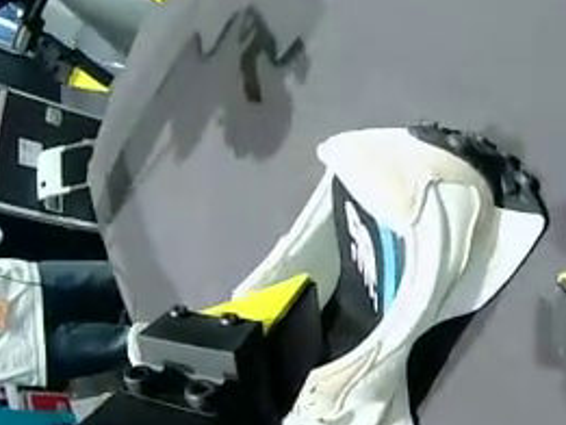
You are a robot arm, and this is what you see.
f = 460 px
Input: Estimate the distance from the camera to the sneaker @ (x=387, y=291).
Output: 0.211 m
Input: The spot at pixel (x=395, y=328) vs the spot at pixel (x=124, y=113), which is nearer the lens?
Output: The spot at pixel (x=395, y=328)
Input: What's the distance from my viewpoint to the spot at pixel (x=241, y=269)?
Output: 0.448 m
Input: Distance, the spot at pixel (x=339, y=1) to the sneaker @ (x=387, y=291)?
Output: 0.282 m
Input: how far is it the spot at pixel (x=241, y=269) to the spot at pixel (x=100, y=9)
Output: 3.162 m
Input: Which is further off, the spot at pixel (x=339, y=1) or the spot at pixel (x=133, y=135)?
Output: The spot at pixel (x=133, y=135)
Input: Tell me the distance from the viewpoint to the spot at pixel (x=502, y=269).
Output: 0.230 m
